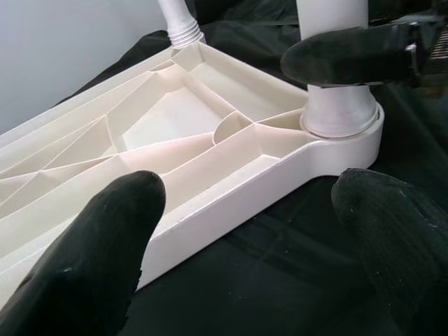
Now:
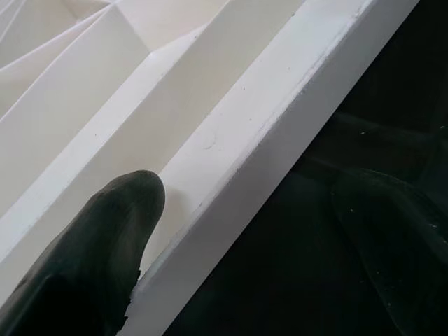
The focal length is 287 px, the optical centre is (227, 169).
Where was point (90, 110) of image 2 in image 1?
hidden
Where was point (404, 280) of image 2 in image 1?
on the gripper
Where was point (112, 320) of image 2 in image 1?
on the gripper
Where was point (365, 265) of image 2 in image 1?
on the gripper
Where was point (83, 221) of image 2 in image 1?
on the gripper
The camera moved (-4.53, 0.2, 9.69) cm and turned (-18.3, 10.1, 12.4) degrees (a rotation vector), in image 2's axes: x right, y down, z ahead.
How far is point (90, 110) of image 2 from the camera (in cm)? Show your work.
Match in image 1: hidden, so can't triangulate
Depth by eye ≈ 17.7 cm
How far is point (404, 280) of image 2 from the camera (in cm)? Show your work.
Match in image 1: it moves with the camera, so can't triangulate
Depth by eye ≈ 6.5 cm
